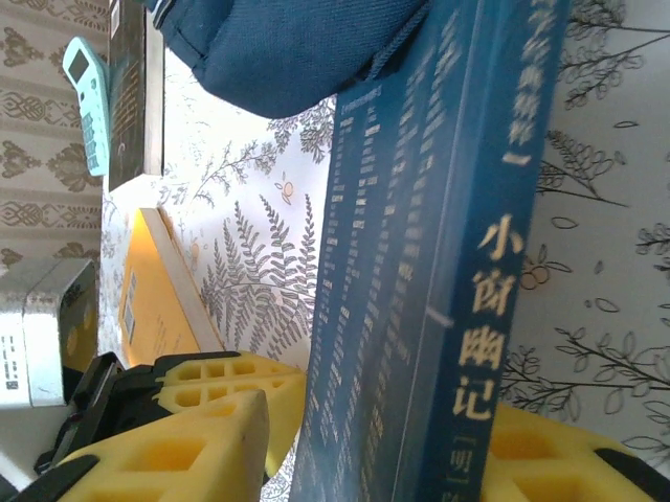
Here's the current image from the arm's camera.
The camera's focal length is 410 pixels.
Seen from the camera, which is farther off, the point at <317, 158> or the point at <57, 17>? the point at <57, 17>
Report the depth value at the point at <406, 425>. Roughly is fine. 6 centimetres
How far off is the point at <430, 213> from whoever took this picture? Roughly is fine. 6 centimetres
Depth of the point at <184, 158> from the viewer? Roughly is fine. 32 centimetres
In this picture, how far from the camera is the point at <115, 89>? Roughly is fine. 43 centimetres
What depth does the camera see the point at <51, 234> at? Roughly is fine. 57 centimetres
